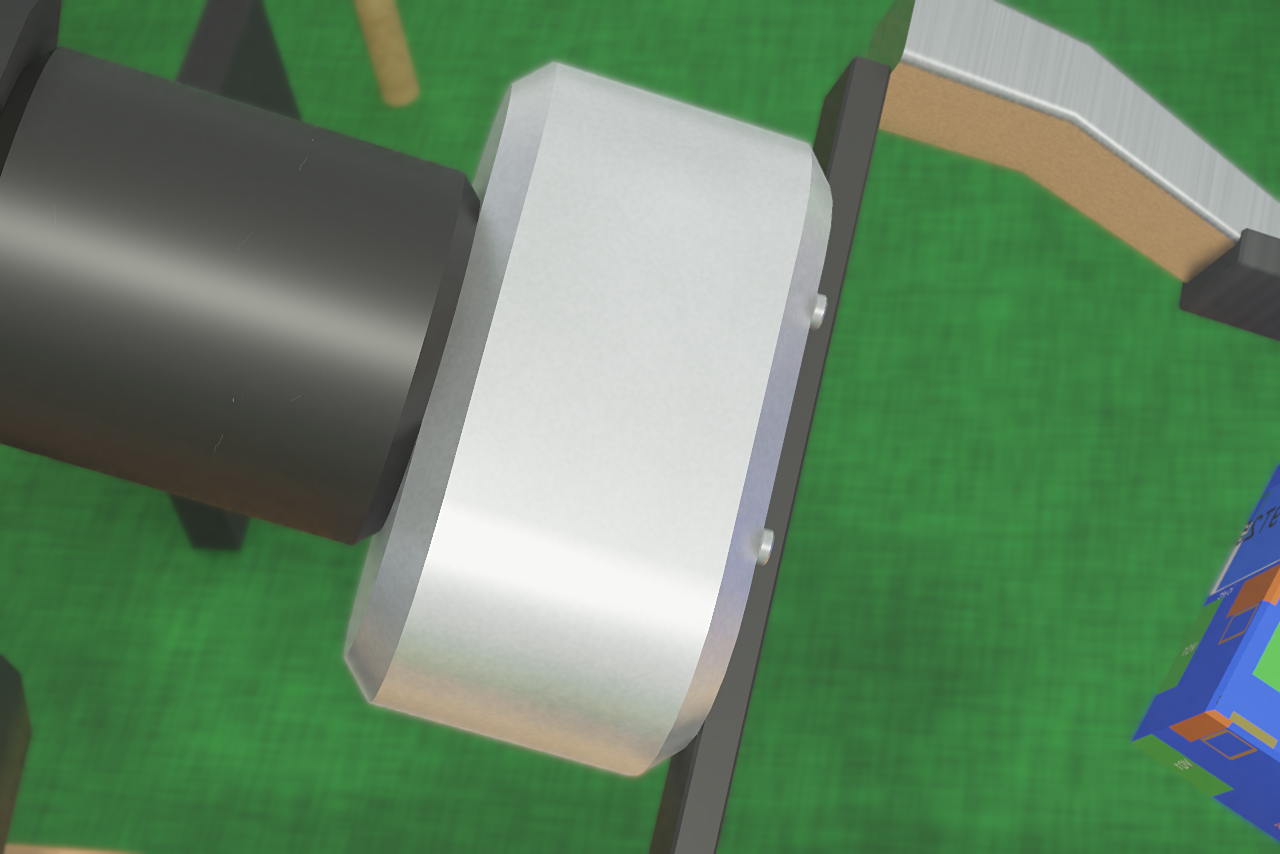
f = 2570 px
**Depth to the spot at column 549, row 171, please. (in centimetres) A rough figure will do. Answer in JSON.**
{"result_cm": 34}

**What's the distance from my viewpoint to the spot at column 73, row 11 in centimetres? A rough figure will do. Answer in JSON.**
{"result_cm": 205}

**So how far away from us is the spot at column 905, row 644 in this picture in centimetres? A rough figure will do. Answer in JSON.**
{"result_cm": 155}

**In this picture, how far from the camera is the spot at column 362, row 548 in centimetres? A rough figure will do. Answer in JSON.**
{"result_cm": 165}

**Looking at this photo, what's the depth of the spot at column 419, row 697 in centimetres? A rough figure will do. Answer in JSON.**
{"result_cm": 33}

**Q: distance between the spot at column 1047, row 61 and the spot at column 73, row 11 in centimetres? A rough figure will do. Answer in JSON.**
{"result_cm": 178}

